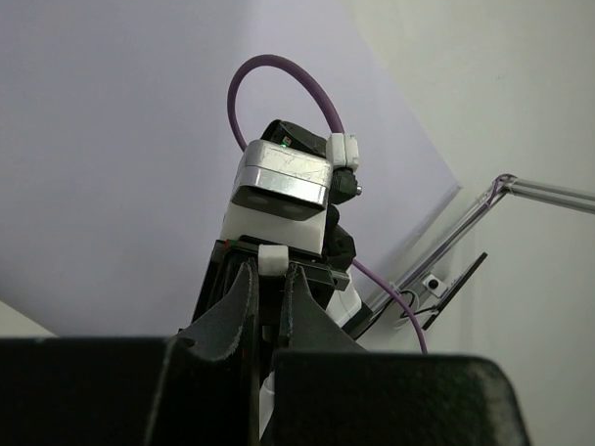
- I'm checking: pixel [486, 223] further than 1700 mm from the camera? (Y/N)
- N
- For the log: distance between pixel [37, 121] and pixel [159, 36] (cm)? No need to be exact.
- ~27 cm
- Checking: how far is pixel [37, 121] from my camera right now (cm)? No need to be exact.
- Estimated at 68 cm.
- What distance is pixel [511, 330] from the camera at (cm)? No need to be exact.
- That's 128 cm.
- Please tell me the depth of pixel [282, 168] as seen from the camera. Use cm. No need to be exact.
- Depth: 18 cm.
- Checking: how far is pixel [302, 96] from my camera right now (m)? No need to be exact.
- It's about 0.81 m away.
